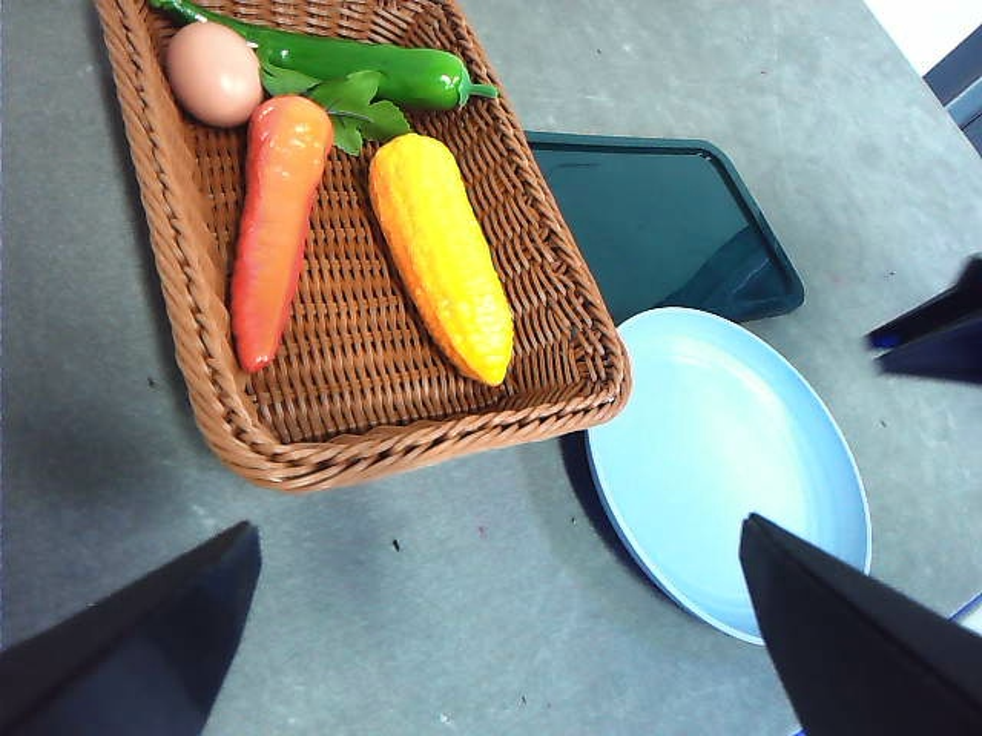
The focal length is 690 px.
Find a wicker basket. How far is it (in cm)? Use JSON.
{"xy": [232, 439], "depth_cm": 23.4}
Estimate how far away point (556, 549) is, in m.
0.345
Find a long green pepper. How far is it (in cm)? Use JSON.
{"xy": [361, 66], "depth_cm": 37.6}
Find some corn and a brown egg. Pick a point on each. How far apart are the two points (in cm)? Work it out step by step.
Corn: pixel (442, 253), depth ~ 33.3 cm
Brown egg: pixel (215, 72), depth ~ 32.7 cm
Offset across the image ~ 13.4 cm
Depth offset = 33.3 - 32.7 = 0.6 cm
Total distance = sqrt(offset across the image**2 + depth offset**2) = sqrt(13.4**2 + 0.6**2) = 13.4 cm
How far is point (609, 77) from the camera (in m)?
0.578
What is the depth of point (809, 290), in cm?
56.2
